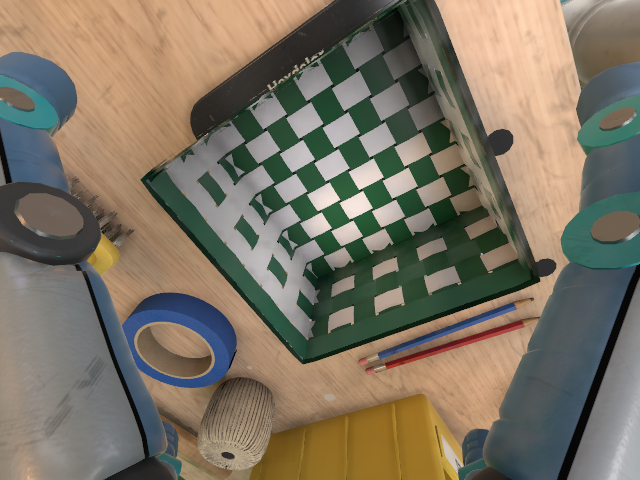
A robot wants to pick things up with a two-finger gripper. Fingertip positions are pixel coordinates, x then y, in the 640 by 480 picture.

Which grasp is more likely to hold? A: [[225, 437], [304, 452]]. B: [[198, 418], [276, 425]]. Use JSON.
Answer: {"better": "B", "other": "finger_hits_object"}

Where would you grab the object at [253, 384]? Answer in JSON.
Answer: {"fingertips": [[197, 413], [278, 434]]}

